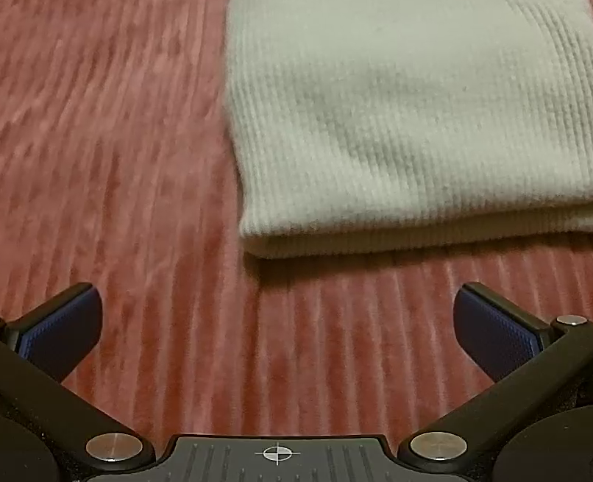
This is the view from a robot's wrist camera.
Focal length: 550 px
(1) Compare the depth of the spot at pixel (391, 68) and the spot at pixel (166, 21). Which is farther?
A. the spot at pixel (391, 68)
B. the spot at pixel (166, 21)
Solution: B. the spot at pixel (166, 21)
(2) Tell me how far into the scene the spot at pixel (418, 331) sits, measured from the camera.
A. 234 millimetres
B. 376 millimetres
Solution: A. 234 millimetres
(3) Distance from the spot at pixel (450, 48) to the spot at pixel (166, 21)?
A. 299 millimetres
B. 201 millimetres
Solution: B. 201 millimetres
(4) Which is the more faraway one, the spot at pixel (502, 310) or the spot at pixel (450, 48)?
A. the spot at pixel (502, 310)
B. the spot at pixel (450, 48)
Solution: B. the spot at pixel (450, 48)
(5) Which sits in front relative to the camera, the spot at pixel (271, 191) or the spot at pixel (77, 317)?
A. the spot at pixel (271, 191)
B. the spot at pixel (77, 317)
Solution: B. the spot at pixel (77, 317)
